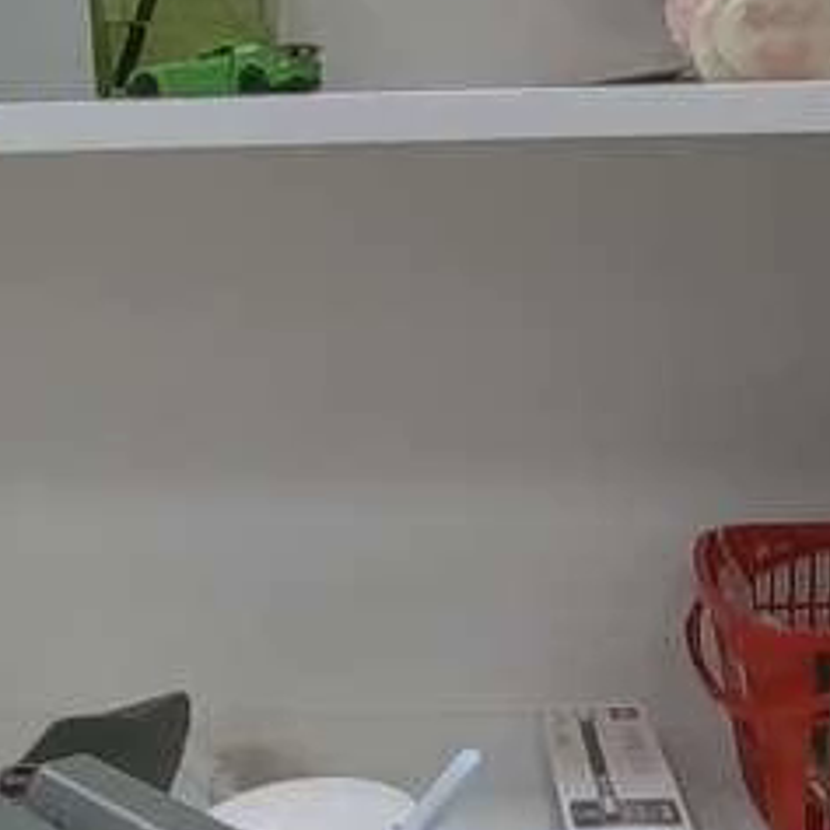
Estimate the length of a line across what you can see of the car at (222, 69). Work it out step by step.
Physical size ≈ 7.4 cm
Edge pixels: (130, 75), (319, 64)
Size in the image = √((319 - 130)² + (75 - 64)²) = 189 px
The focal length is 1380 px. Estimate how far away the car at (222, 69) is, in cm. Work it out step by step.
Distance = focal length · physical size / size in the image = 1380 · 7.4 / 189 = 54.0 cm
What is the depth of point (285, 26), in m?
0.736
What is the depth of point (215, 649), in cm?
80.1
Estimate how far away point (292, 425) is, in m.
0.775
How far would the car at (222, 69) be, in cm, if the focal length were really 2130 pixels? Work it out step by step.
Distance = focal length · physical size / size in the image = 2130 · 7.4 / 189 = 83.4 cm
